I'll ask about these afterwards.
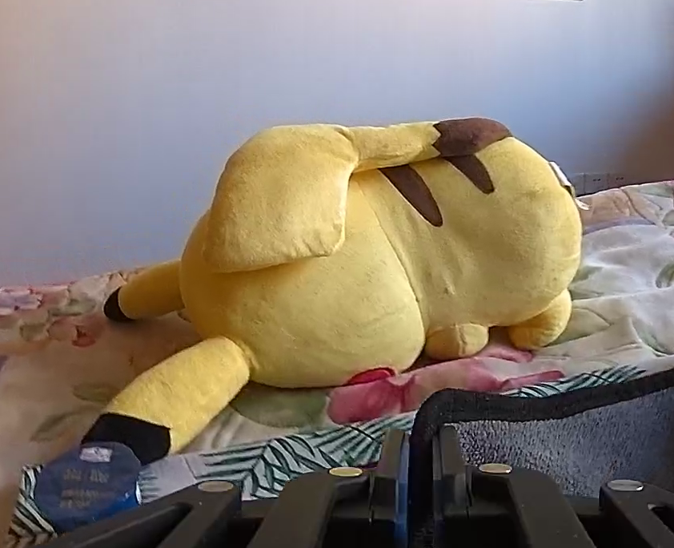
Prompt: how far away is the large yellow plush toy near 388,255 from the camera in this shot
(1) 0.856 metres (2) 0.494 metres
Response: 2

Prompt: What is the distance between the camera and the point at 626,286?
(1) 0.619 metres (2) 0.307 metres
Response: 1

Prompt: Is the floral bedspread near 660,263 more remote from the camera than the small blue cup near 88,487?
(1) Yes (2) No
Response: 1

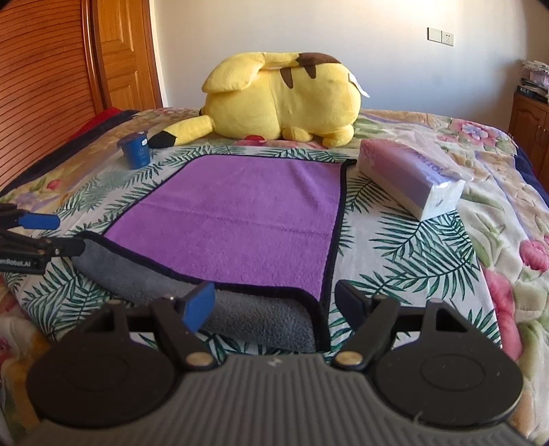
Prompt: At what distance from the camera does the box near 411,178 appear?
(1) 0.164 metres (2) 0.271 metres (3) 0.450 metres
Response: 2

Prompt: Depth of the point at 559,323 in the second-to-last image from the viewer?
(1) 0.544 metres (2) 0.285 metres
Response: 1

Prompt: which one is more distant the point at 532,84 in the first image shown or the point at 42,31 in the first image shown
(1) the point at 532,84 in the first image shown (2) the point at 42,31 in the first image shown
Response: 1

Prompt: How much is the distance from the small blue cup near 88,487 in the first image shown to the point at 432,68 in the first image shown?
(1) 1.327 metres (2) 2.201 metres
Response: 1

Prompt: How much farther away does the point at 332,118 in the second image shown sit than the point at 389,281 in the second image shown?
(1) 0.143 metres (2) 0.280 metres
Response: 2

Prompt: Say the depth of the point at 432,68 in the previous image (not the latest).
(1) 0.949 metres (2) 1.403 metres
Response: 2

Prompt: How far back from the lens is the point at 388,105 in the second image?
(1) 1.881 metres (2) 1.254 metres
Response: 2

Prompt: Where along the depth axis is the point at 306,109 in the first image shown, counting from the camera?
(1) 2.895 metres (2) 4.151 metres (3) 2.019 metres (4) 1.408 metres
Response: 4

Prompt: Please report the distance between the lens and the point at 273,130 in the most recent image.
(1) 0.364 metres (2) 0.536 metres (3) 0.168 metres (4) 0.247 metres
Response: 2

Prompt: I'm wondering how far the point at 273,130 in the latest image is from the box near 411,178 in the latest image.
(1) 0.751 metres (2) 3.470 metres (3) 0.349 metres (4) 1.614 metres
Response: 3

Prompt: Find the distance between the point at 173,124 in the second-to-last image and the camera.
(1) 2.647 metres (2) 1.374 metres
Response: 2

